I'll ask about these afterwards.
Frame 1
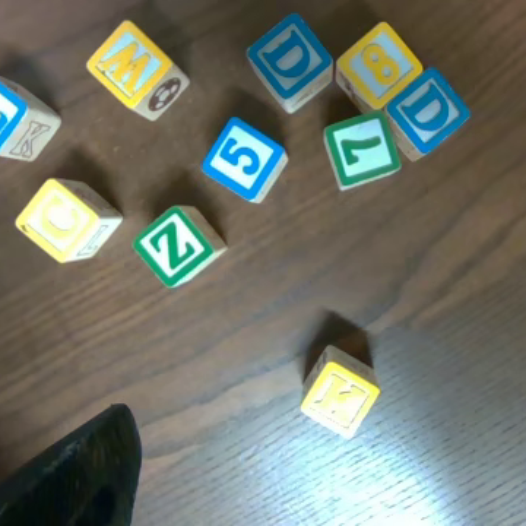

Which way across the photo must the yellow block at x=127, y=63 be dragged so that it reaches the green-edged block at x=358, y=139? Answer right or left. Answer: right
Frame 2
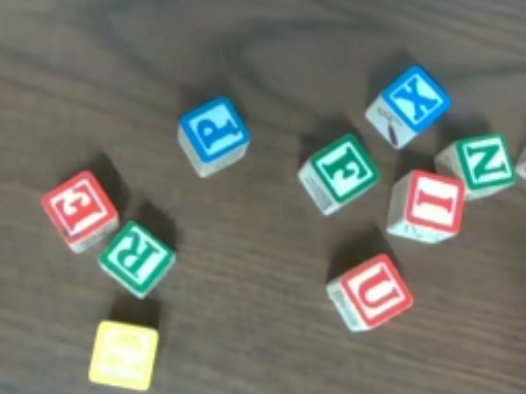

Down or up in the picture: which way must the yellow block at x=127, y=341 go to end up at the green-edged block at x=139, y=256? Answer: up
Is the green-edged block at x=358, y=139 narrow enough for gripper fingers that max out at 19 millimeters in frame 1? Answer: no
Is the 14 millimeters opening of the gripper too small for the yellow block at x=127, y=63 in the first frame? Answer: yes
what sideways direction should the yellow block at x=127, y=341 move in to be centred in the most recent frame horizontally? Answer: right
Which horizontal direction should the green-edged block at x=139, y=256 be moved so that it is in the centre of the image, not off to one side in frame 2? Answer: right
